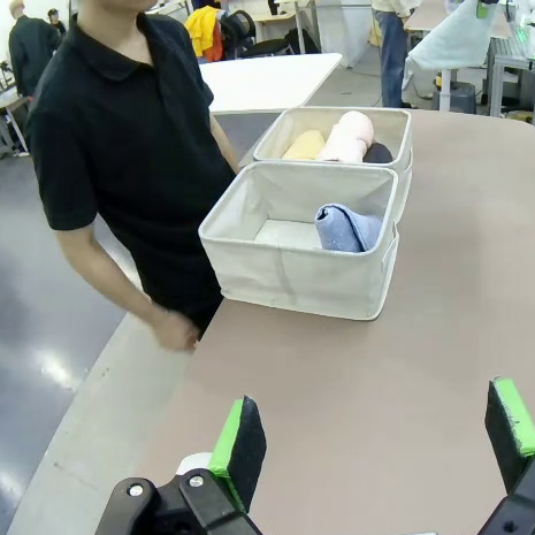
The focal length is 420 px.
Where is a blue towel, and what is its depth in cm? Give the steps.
Position in the image: (345, 226)
Edge pixels: (339, 251), (351, 212)
Size in the image = √((351 − 339)² + (251 − 212)²) = 41 px
True size ≈ 5.8 cm
Distance from the camera = focal length × true size ÷ size in the image = 420 × 5.8 ÷ 41 = 59.4 cm
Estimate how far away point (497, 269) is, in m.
0.69
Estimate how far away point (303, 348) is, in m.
0.62
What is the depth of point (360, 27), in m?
3.77
